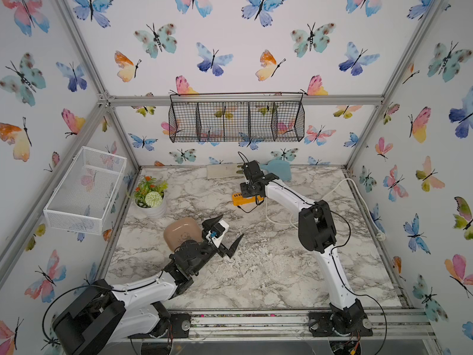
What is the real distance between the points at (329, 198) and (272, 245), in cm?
38.9
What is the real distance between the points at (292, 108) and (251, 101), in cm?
18.1
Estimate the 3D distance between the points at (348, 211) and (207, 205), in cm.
66.8
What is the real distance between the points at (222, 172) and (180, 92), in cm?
44.2
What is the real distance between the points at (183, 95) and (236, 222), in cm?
60.1
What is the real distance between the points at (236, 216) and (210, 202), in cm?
14.8
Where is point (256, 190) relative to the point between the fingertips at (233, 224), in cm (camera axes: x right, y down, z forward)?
8.1, -11.8, 0.4
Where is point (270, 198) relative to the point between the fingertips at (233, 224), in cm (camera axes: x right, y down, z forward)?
13.0, -9.0, 0.3
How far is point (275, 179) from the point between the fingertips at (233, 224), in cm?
21.5
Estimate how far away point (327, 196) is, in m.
1.088
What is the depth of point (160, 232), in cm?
97.9
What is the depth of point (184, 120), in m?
1.007
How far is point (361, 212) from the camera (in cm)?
106.6
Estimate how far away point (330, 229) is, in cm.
63.9
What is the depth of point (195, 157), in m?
1.234
